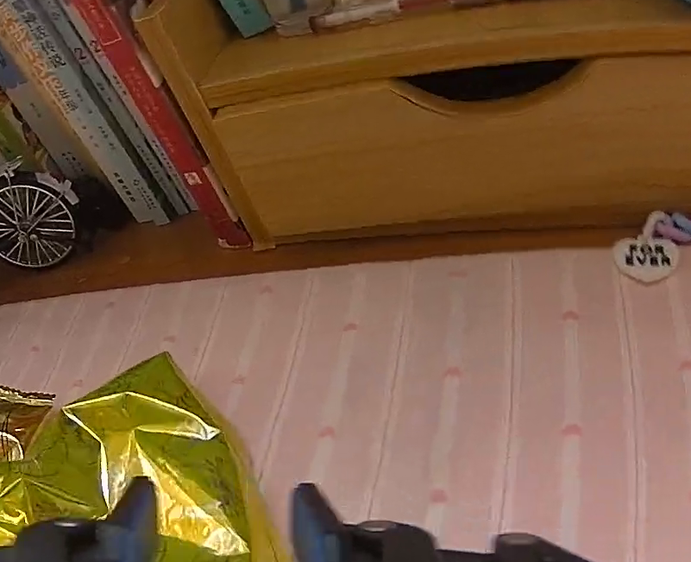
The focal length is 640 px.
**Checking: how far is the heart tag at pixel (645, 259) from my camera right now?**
roughly 24 cm

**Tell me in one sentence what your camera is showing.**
My camera shows a pink striped surface with a shiny foil wrapper and a small white heart tag, in front of a wooden drawer and some upright books.

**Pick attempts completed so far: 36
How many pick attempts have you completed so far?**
36 pick attempts

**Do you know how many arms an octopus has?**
An octopus has eight arms.

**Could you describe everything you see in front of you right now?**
A pink striped cloth covers most of the surface, with a shiny yellow-green wrapper lying at the lower left near my dark gripper fingers. Behind it is a wooden shelf unit with a drawer, and books stand to its left beside a spoked wheel. A white heart-shaped tag rests on the right side of the cloth.

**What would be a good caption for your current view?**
A shiny wrapper and a heart-shaped tag on a pink striped cloth by a wooden shelf.

